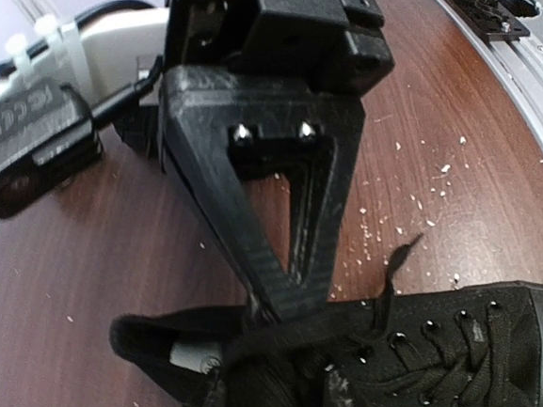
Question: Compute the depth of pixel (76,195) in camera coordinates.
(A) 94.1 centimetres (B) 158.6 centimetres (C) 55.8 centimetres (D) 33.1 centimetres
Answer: D

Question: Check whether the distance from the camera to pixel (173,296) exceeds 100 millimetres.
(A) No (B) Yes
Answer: B

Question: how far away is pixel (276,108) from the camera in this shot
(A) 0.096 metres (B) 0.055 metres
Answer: A

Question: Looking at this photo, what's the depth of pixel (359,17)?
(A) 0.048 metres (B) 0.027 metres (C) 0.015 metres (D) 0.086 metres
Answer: D

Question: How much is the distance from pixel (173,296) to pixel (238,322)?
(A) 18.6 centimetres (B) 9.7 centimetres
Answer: B

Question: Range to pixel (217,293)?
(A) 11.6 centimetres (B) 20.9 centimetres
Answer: B

